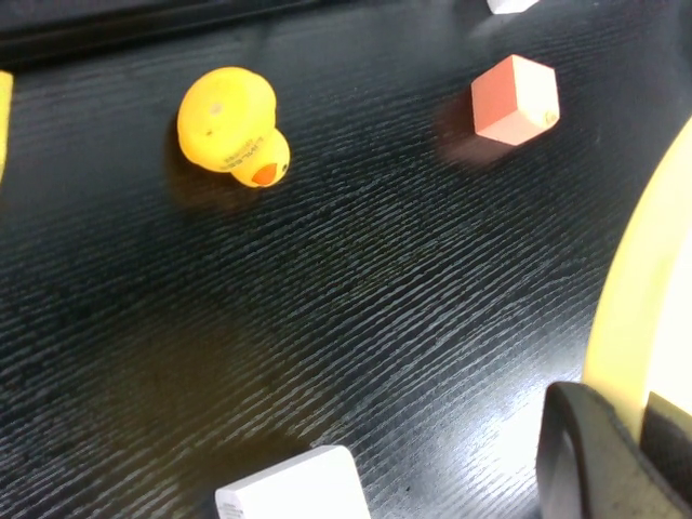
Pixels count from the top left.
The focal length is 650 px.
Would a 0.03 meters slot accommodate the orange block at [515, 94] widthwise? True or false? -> false
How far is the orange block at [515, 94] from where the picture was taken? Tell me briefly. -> Estimated at 0.418 meters.
